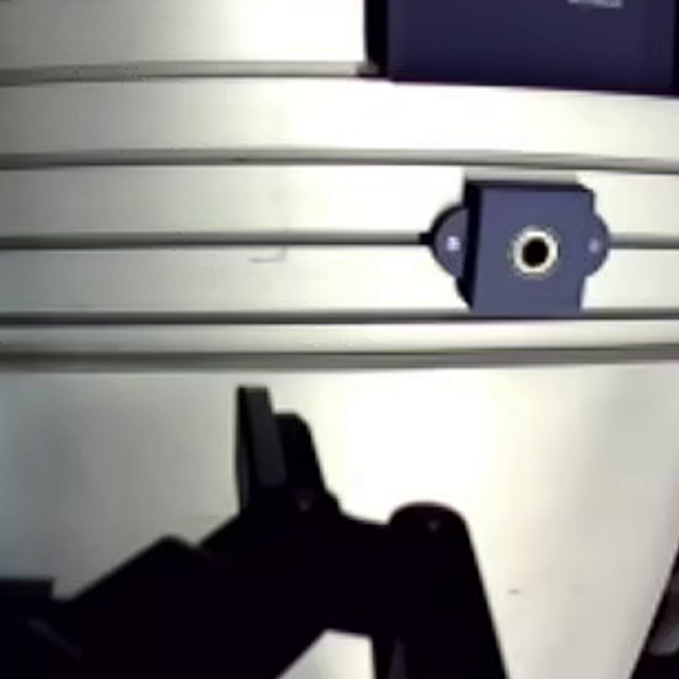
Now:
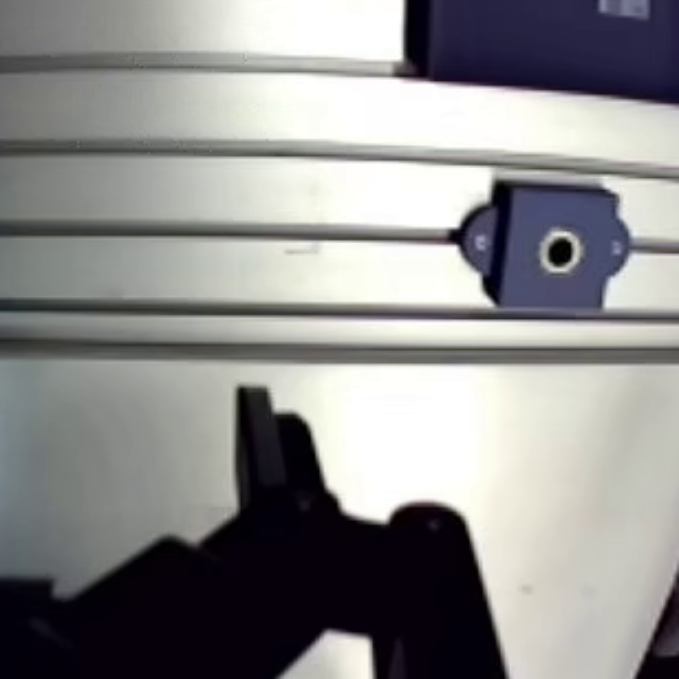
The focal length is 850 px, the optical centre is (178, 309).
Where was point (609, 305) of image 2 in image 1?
[588, 304]
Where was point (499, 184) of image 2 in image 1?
[469, 184]
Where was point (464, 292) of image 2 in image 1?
[437, 295]
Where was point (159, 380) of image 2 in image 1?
[129, 391]
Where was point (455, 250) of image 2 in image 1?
[426, 253]
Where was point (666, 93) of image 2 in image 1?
[643, 84]
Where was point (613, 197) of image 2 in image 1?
[590, 193]
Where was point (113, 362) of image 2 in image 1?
[82, 375]
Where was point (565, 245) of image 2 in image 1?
[540, 245]
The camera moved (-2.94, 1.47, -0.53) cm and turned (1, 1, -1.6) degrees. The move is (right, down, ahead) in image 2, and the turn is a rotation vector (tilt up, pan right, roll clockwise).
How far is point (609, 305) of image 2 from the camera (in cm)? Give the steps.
Same point in image 1: (588, 304)
Lens distortion: too large to triangulate
Depth by eye ≈ 51.3 cm
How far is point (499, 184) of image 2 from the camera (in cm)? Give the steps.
Same point in image 1: (469, 184)
Lens distortion: too large to triangulate
Depth by eye ≈ 48.7 cm
